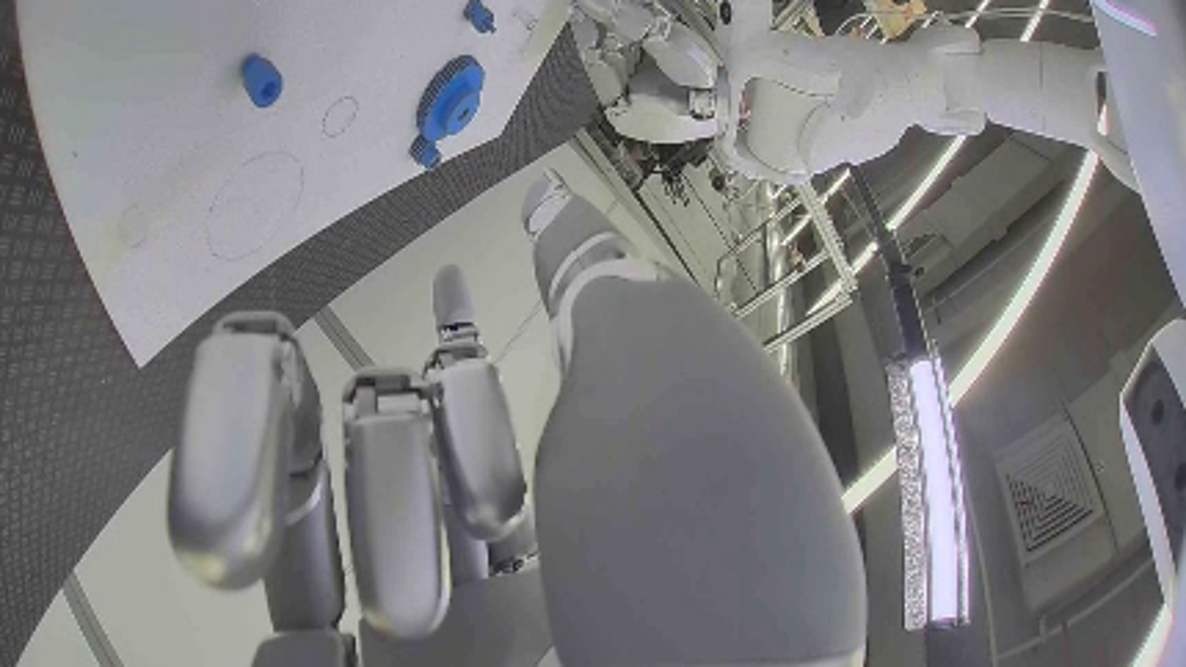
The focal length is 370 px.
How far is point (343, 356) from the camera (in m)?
0.947
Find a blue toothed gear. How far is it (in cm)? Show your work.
Position in the image: (450, 103)
Endpoints: (411, 153), (477, 65)
Size in pixels = √((477 − 411)² + (153 − 65)²) = 110 px
Actual size ≈ 7.8 cm
Distance = focal length × actual size ÷ size in pixels = 370 × 7.8 ÷ 110 = 26.2 cm
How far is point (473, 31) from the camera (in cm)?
22.7
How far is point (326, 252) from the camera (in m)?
0.281
